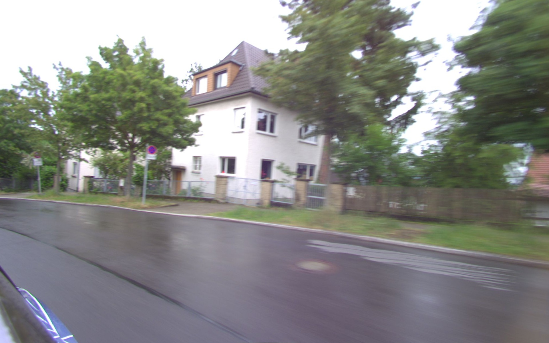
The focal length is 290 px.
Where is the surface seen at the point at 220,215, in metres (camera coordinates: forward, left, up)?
(11.24, 1.96, -1.70)

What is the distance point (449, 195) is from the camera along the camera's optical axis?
9.63 meters

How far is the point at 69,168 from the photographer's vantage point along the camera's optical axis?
27.7 m

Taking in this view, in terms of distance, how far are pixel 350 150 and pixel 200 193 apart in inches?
408

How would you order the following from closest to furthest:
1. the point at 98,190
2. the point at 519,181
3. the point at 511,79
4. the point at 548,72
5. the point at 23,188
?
the point at 548,72 → the point at 511,79 → the point at 519,181 → the point at 98,190 → the point at 23,188

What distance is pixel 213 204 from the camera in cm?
1621

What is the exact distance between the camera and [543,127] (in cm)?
512

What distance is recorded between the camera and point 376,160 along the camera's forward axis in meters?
11.4

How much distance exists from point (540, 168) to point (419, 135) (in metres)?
3.95

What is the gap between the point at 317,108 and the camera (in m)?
8.44

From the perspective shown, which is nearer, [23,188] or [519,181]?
[519,181]

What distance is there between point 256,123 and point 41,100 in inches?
489

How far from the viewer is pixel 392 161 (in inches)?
522

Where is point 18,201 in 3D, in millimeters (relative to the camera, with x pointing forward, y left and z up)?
(17621, 15574, -1868)

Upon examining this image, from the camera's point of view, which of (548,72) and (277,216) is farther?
(277,216)

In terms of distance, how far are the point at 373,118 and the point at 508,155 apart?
13.2 ft

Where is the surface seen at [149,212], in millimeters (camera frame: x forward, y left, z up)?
(12600, 5332, -1784)

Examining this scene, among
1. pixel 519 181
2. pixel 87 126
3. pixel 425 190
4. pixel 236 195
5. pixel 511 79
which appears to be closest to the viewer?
pixel 511 79

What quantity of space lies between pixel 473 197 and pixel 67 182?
29.0 metres

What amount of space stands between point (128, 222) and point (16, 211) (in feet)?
15.1

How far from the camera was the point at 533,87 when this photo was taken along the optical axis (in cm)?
505

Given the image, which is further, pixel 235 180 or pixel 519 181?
pixel 235 180

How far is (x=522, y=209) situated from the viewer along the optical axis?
8.42 meters
